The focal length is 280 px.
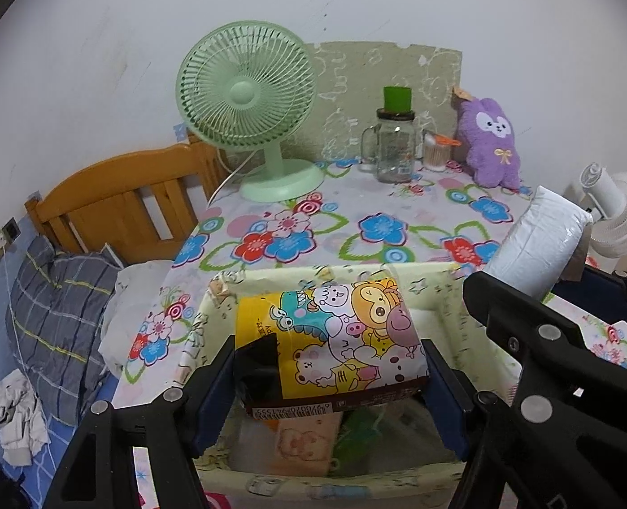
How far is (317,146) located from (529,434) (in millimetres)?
652

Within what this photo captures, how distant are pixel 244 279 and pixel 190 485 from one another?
0.174 meters

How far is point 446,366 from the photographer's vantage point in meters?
0.086

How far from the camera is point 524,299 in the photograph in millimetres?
67

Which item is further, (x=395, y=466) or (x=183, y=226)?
(x=183, y=226)

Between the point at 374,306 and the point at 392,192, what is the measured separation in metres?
0.415

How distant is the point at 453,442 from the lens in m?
0.061

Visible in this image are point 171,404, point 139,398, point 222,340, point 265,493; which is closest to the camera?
point 171,404

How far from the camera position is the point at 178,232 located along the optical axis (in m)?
0.746

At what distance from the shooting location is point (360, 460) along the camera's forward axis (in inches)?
6.11

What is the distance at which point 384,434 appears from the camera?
0.515ft

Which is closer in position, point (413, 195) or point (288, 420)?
point (288, 420)

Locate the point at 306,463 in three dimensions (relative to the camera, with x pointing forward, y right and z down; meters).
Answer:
(0.148, -0.006, 0.142)

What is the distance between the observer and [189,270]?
1.241 feet

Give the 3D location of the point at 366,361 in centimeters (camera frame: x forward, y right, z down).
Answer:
(9.6, 1.9, 4.0)

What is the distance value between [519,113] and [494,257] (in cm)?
69.6

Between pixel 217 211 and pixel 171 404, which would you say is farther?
pixel 217 211

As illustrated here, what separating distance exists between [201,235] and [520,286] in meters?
0.451

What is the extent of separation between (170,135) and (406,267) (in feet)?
2.151

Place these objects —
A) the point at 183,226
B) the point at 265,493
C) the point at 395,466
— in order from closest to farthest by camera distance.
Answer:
the point at 265,493 < the point at 395,466 < the point at 183,226

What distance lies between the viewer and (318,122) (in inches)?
22.66

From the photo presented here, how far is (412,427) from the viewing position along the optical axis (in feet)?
0.498

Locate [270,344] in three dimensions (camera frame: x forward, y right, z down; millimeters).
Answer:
(100, -17, 34)
